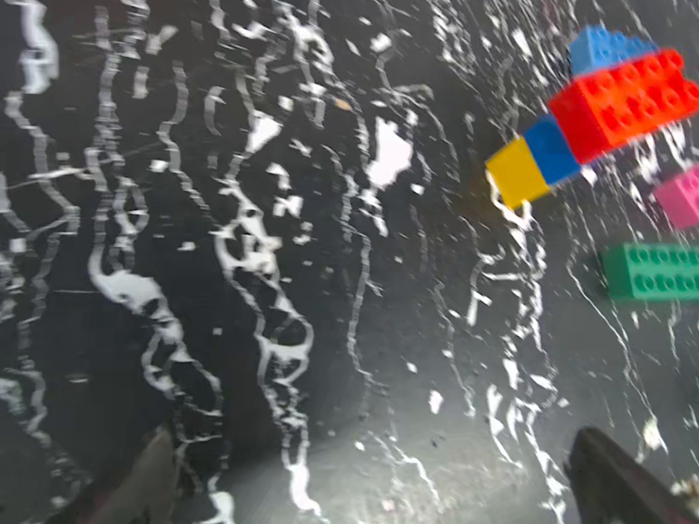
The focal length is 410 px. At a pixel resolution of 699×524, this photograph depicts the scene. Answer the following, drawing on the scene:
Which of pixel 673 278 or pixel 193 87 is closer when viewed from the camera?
pixel 193 87

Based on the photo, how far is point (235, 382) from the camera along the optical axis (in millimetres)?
201

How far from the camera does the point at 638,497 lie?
0.241 ft

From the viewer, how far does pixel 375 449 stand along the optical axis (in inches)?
8.23

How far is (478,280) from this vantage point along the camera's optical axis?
0.238 meters

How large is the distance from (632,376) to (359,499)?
0.587 feet

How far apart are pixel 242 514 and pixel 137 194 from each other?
0.145 m

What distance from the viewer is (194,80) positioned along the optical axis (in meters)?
0.223

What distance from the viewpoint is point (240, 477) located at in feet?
0.639

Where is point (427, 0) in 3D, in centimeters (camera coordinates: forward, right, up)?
(27.0, 5.5, 17.2)

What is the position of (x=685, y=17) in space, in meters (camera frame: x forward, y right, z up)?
(0.333, 0.304, 0.207)

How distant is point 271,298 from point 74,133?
0.121 meters

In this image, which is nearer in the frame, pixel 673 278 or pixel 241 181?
pixel 241 181

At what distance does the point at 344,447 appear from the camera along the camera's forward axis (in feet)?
0.677

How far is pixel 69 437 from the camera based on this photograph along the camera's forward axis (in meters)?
0.184

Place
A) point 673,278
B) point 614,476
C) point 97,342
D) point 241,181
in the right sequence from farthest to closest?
point 673,278 → point 241,181 → point 97,342 → point 614,476

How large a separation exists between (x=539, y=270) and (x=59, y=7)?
300mm

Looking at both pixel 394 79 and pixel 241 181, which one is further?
pixel 394 79

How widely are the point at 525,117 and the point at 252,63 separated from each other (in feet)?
0.596

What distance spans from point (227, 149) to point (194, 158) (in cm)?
1.7

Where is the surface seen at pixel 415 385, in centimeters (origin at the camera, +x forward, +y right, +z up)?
(21.9, 3.5, -5.9)

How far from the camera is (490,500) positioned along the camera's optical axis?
21.7 centimetres

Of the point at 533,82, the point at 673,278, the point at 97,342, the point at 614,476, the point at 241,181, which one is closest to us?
the point at 614,476
